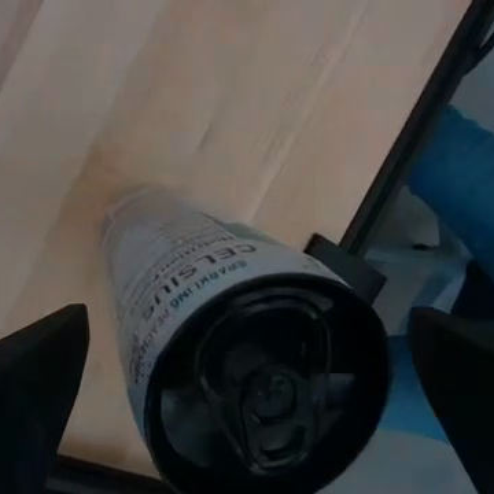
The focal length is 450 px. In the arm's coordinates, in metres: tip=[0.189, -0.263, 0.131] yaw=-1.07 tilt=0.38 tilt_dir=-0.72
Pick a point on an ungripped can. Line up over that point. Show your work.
Ungripped can: pixel (228, 345)
Spot straight below the gripper: (257, 328)
Offset right in the image ~ -0.013 m
Offset up in the image ~ 0.003 m
Image right, in the arm's axes = (cos(yaw), sin(yaw)) = (cos(-1.07), sin(-1.07)) = (0.480, -0.877)
Image up, in the arm's axes = (-sin(yaw), cos(yaw)) = (0.877, 0.480)
Move = offset right * image right + offset up * image up = -0.013 * (0.480, -0.877) + 0.003 * (0.877, 0.480) = (-0.004, 0.013) m
New position = tip + move = (0.189, -0.263) + (-0.004, 0.013) = (0.185, -0.250) m
Distance to move = sqrt((-0.004)**2 + 0.013**2) = 0.014 m
Lined up already (within 0.02 m)? 0.014 < 0.02, so yes
